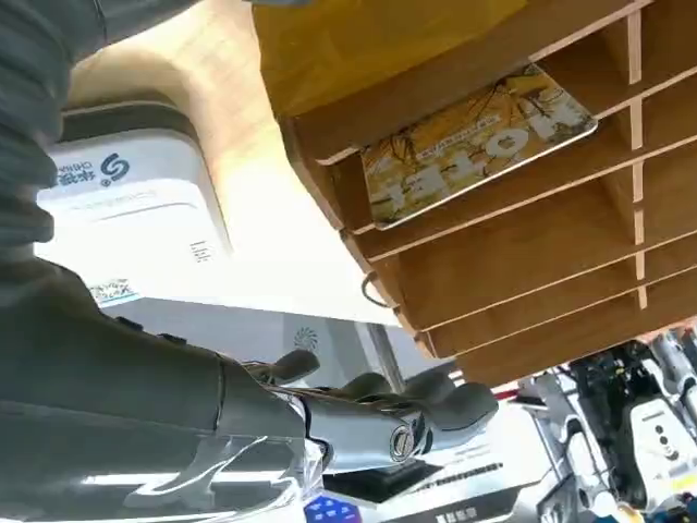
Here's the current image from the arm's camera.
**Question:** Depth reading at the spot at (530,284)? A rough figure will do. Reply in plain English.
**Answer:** I'd estimate 19cm.

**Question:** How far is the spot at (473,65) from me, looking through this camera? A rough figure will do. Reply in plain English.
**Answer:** Approximately 13cm.

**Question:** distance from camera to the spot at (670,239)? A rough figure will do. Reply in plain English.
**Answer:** It's about 18cm away.

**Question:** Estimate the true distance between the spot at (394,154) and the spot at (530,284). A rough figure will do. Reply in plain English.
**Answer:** Around 10cm.

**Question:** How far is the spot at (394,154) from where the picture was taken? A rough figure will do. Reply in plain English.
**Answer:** 13cm or so.

